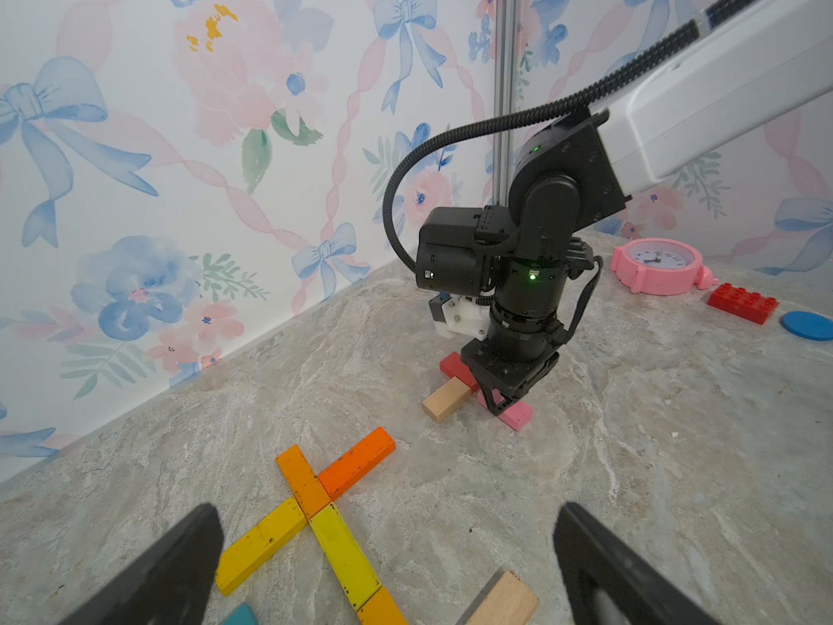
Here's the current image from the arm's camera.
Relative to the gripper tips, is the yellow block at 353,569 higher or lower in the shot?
Lower
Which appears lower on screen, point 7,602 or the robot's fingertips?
Point 7,602
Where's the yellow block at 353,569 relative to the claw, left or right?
Left
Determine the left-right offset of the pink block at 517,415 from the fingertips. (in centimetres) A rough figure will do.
15 cm to the right
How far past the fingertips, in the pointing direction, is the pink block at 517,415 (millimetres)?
Around 253 mm
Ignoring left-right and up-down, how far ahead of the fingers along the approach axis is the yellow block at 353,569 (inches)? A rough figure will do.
Around 5 in
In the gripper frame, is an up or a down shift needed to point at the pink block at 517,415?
Down
